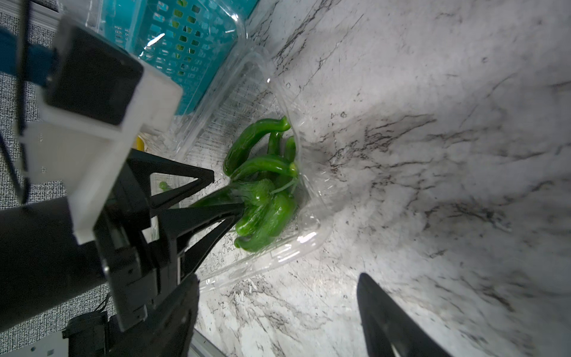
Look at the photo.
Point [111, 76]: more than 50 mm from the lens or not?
Yes.
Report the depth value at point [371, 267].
Roughly 134 mm.
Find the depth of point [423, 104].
Roughly 118 mm.
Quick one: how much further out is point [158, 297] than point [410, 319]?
Roughly 50 mm.
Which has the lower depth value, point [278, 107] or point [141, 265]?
Point [141, 265].
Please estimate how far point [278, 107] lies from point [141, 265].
Roughly 159 mm.
